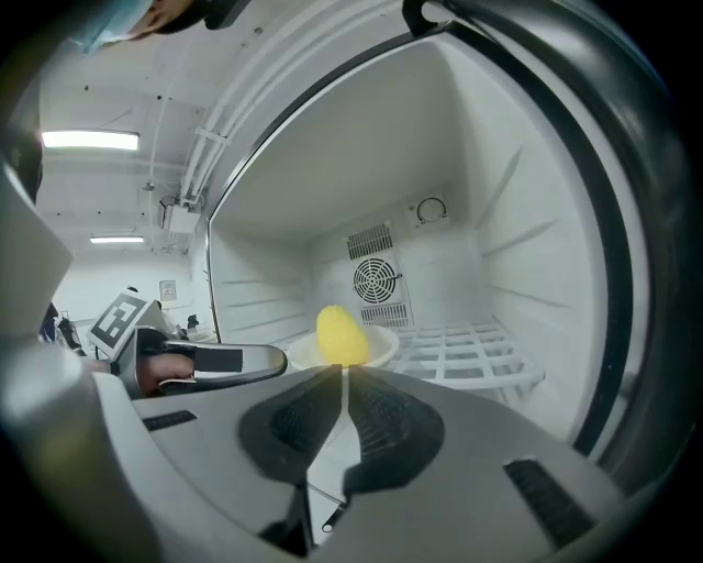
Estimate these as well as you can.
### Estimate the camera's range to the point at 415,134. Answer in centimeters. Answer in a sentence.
In this image, the depth of the point at 415,134 is roughly 13.3 cm.

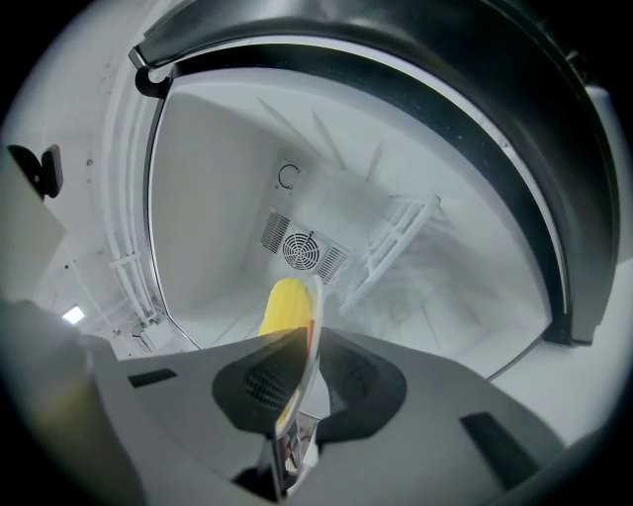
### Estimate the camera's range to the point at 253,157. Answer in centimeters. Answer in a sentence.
In this image, the depth of the point at 253,157 is roughly 20.8 cm.

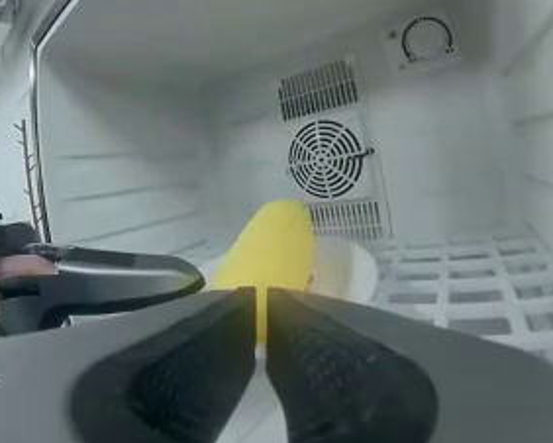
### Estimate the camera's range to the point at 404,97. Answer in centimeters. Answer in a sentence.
In this image, the depth of the point at 404,97 is roughly 24.6 cm.

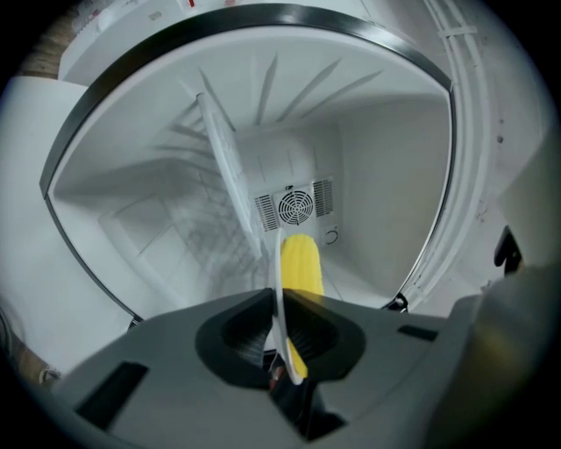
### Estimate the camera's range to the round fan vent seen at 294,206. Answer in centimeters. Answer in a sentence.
In this image, the depth of the round fan vent seen at 294,206 is roughly 28.8 cm.

